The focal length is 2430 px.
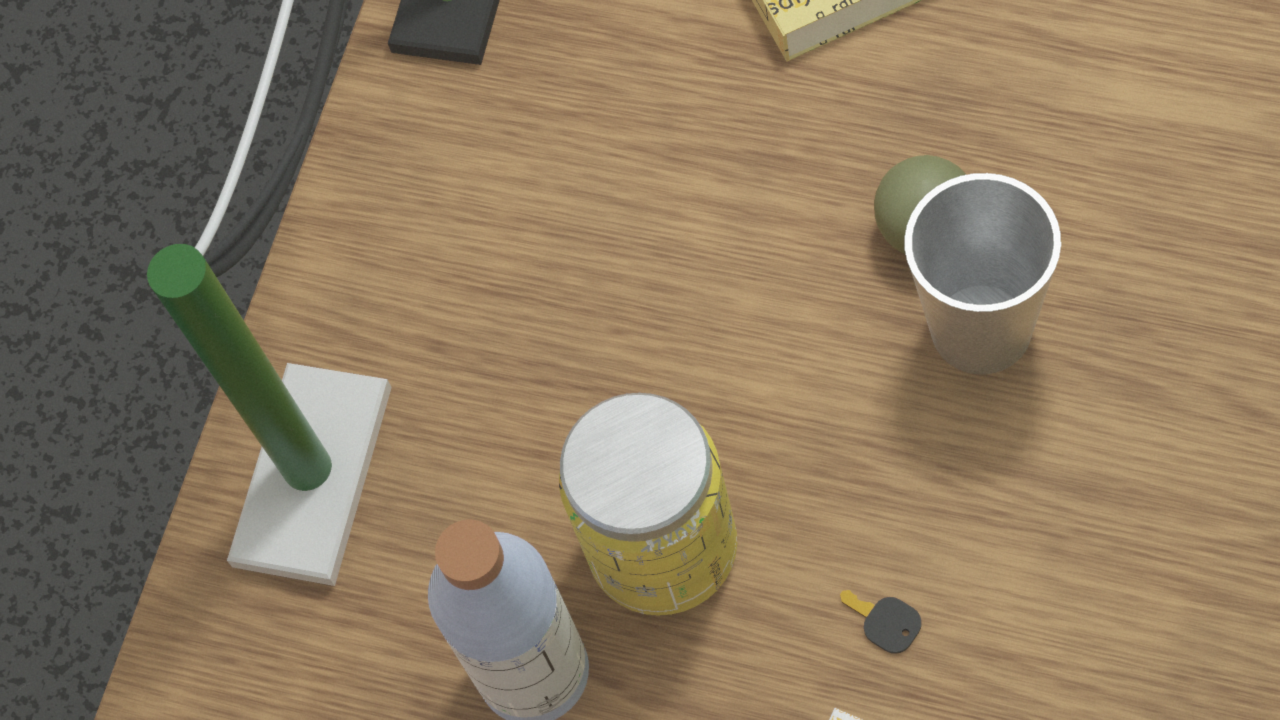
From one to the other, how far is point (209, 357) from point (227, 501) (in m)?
0.198

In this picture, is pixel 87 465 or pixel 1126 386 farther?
pixel 87 465

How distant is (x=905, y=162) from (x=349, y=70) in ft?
1.147

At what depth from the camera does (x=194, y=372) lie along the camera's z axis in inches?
95.51

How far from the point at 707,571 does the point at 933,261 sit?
0.681ft

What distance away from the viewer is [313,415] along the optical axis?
134.8 centimetres

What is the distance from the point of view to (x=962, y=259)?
131.8 cm

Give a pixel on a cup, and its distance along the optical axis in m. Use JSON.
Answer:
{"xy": [982, 264], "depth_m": 1.325}

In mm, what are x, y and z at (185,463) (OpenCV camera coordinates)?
(-446, 102, 2386)

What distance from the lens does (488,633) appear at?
1.149 meters

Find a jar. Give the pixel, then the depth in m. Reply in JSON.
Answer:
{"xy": [648, 503], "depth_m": 1.185}

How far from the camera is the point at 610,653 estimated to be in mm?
1286

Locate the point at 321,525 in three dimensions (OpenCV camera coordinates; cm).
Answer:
(-17.3, 9.0, 132.0)

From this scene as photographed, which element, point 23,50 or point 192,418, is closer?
point 192,418

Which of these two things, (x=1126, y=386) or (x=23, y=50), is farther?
(x=23, y=50)

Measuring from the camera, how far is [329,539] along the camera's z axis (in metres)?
1.316

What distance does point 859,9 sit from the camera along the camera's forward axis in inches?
55.53

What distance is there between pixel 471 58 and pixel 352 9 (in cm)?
117.6

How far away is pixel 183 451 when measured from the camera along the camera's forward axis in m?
2.391
